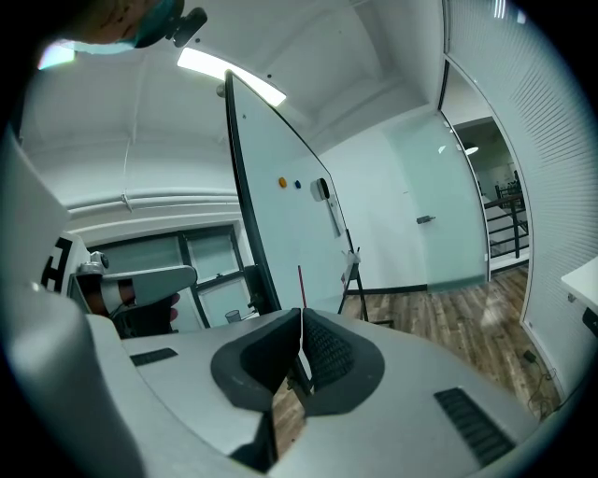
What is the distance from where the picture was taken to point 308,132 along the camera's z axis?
2403 millimetres

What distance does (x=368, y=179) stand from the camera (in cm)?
185.7

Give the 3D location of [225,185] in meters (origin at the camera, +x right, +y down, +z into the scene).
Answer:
(-1.307, -0.936, 2.162)

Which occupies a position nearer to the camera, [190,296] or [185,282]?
[185,282]

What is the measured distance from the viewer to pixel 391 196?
1.709m

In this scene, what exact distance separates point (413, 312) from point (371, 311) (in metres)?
0.546

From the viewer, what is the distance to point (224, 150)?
219.9cm

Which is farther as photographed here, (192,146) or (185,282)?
(192,146)

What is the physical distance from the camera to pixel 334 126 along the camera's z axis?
2094 millimetres

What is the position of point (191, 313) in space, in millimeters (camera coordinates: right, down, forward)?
(-1679, 1116, 1672)

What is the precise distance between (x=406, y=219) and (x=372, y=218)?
484mm

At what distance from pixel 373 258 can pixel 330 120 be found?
99.41 inches

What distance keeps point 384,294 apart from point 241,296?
2465 millimetres

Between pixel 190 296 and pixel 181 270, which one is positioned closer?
pixel 181 270

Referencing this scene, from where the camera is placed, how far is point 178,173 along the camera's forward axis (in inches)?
62.88

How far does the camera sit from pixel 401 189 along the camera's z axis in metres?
1.599

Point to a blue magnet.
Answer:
(298,185)

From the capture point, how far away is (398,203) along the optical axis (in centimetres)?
166.4
